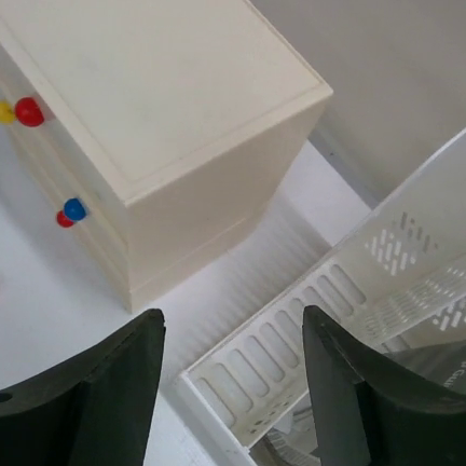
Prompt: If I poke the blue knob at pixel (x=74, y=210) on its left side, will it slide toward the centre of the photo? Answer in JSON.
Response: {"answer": "yes"}

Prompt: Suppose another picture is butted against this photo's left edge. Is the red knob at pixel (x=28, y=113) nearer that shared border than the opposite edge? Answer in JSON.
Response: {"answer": "yes"}

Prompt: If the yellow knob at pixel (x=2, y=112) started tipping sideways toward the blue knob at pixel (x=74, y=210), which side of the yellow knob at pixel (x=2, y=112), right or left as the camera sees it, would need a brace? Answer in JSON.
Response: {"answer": "right"}

